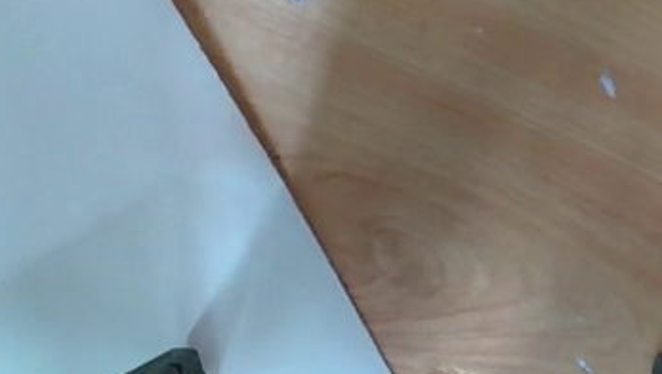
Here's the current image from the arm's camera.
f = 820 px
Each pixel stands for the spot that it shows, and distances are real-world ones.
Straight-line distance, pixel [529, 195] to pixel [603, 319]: 1 inch.
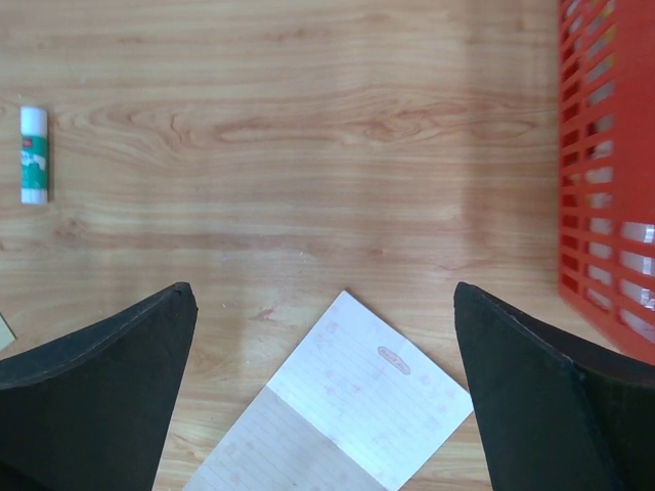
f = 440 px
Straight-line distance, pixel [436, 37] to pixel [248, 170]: 7 inches.
